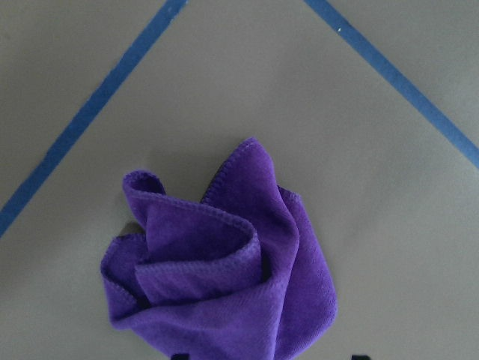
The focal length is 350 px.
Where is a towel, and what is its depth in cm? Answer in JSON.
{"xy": [225, 279], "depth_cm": 17.1}
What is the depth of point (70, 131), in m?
0.215
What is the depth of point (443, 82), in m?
0.237
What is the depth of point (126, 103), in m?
0.216
